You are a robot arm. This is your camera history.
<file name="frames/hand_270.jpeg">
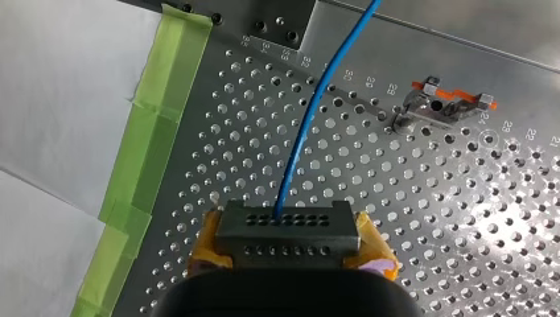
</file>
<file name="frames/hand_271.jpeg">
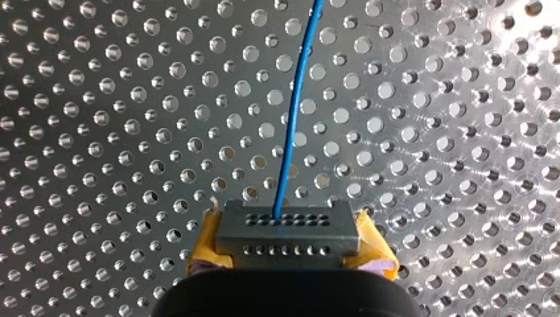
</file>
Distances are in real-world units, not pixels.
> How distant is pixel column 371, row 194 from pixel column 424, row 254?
The real-world distance between pixel column 424, row 254 and pixel column 371, row 194 is approximately 0.048 m.
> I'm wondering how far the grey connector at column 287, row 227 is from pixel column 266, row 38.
The actual distance between pixel column 266, row 38 and the grey connector at column 287, row 227 is close to 0.145 m.
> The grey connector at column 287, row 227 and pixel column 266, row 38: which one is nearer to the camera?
In this photo, of the grey connector at column 287, row 227 and pixel column 266, row 38, the one closer to the camera is the grey connector at column 287, row 227.
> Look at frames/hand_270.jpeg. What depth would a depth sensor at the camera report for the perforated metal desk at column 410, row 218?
From the lens, the perforated metal desk at column 410, row 218 is about 0.350 m away.
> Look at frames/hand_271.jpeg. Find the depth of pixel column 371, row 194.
Pixel column 371, row 194 is at a depth of 0.235 m.
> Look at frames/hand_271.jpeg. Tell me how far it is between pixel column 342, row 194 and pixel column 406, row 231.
The actual distance between pixel column 342, row 194 and pixel column 406, row 231 is close to 0.043 m.
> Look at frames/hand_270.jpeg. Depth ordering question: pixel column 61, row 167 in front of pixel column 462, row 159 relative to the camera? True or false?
False
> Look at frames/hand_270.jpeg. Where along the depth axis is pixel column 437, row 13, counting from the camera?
The distance from the camera to pixel column 437, row 13 is 0.341 m.
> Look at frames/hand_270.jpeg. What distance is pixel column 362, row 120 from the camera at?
Along the camera's viewing axis, pixel column 362, row 120 is 0.353 m out.
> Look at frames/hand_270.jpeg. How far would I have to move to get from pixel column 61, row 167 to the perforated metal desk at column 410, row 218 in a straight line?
Pixel column 61, row 167 and the perforated metal desk at column 410, row 218 sit about 0.340 m from each other.
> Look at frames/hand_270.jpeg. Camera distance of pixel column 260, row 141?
The camera sees pixel column 260, row 141 at a depth of 0.367 m.
